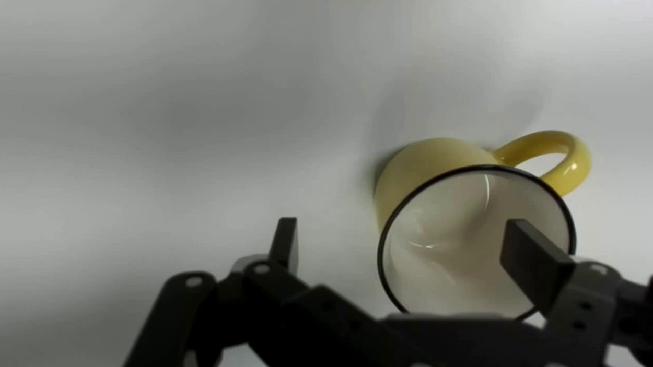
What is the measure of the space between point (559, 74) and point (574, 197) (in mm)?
84

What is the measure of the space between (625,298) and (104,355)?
0.357 m

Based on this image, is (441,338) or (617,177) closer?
(441,338)

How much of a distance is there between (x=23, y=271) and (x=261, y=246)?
18.1 centimetres

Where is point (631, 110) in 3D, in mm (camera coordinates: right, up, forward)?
(187, 45, 234)

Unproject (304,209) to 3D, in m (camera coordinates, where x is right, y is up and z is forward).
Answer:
(-0.015, -0.018, 0.263)

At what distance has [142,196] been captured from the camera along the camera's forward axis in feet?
0.862

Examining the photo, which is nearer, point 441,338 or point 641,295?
point 441,338

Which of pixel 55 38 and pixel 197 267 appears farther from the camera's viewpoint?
pixel 197 267

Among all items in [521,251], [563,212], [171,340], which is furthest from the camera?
[563,212]

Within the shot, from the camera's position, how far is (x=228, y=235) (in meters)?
0.272

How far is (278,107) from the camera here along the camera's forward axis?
238 millimetres

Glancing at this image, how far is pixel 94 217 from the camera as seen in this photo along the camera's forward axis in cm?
27.0

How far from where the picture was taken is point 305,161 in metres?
0.251

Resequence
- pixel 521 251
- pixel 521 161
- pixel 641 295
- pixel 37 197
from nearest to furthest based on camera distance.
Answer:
pixel 641 295
pixel 521 251
pixel 521 161
pixel 37 197

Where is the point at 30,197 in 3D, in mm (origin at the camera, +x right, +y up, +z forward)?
(-203, -9, 265)

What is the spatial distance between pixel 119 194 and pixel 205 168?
63 millimetres

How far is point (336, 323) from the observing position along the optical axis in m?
0.085

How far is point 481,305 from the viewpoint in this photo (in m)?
0.208

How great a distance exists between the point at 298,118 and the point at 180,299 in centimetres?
15.8

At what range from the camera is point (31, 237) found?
0.276m

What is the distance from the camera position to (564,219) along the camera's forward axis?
170mm

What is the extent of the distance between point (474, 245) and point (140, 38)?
0.243m
